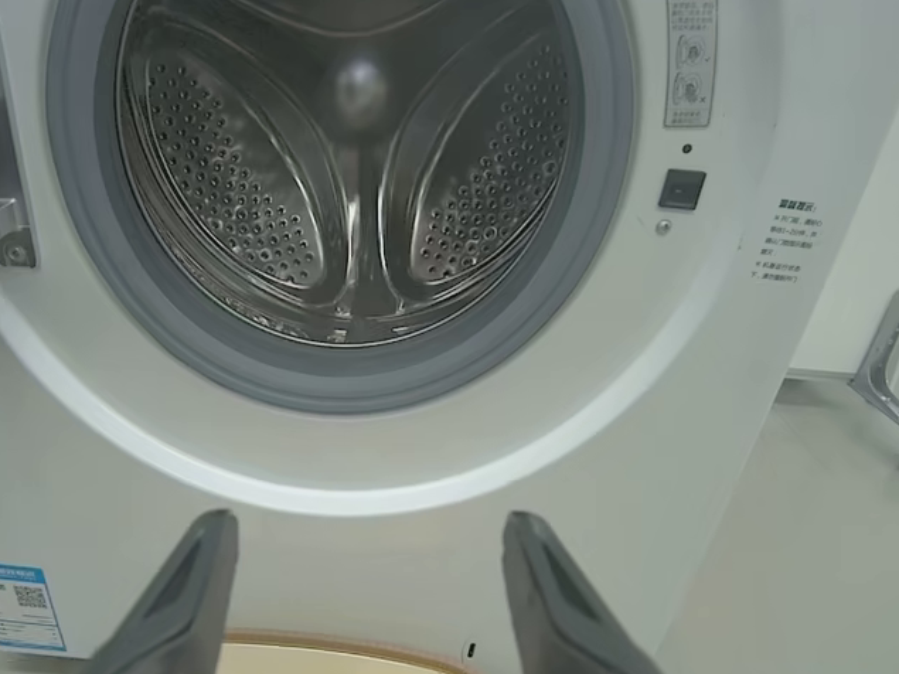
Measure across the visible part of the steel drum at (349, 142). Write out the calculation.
True size ~ 25.9 cm
Edge pixels: (123, 136), (567, 148)
Size in the image = sqrt((567 - 123)**2 + (148 - 136)**2) = 444 px
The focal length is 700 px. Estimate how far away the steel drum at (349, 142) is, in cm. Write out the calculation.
Depth = focal length * true size / size in the image = 700 * 25.9 / 444 = 40.8 cm
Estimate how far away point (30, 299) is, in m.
0.449
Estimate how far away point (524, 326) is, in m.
0.444
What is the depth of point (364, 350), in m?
0.489
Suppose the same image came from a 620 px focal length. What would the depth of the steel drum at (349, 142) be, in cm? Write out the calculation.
Depth = focal length * true size / size in the image = 620 * 25.9 / 444 = 36.2 cm
